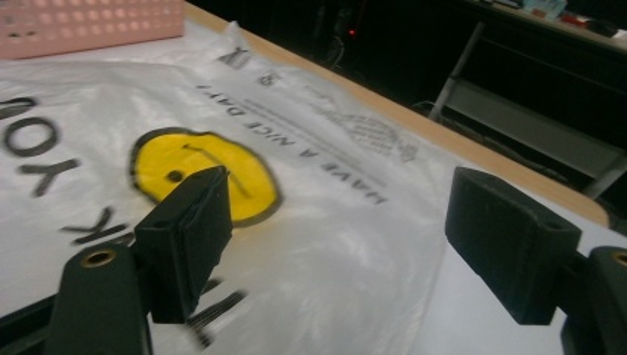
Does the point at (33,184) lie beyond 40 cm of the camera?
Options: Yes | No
No
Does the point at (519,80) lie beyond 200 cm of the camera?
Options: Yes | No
No
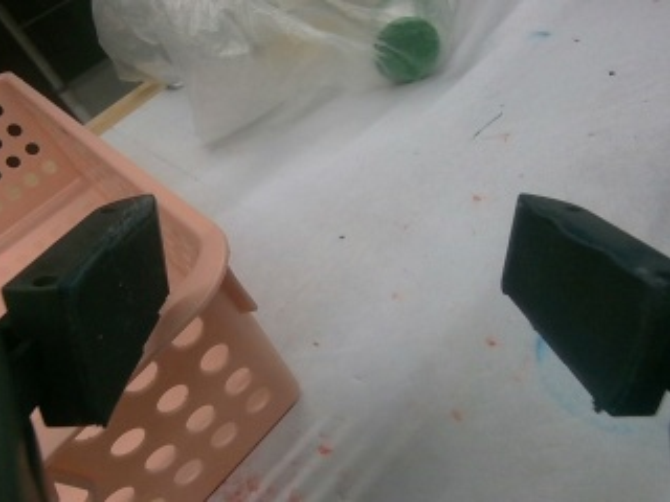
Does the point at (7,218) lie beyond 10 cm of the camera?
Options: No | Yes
Yes
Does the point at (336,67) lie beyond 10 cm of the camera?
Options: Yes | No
Yes
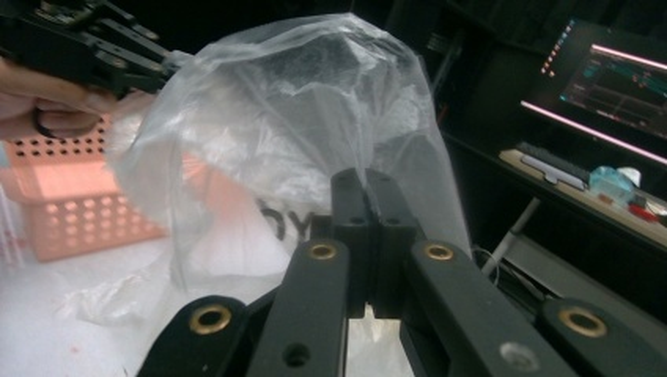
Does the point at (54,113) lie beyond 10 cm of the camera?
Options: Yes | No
Yes
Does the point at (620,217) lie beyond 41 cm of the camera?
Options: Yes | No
Yes
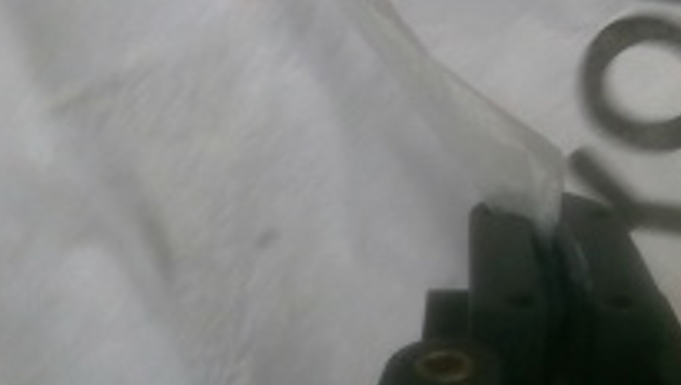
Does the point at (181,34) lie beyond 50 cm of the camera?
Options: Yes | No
No
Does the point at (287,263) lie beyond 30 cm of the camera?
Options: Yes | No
No
